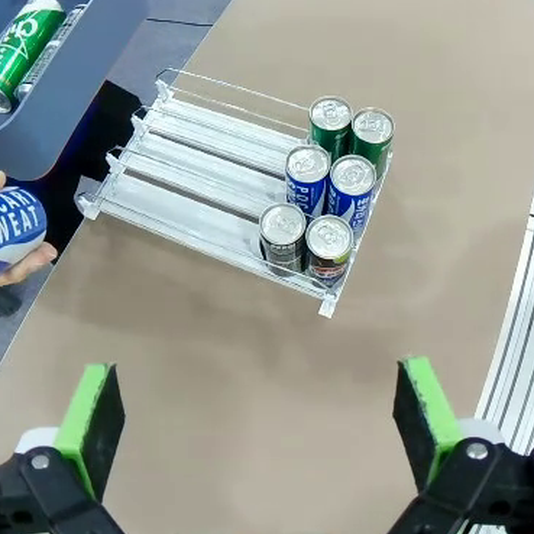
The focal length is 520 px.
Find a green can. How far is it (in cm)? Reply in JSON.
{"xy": [330, 113], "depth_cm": 61.3}
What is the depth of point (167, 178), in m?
0.746
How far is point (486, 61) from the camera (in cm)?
81.7
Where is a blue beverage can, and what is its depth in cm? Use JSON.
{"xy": [307, 161], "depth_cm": 58.5}
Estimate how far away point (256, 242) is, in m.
0.692
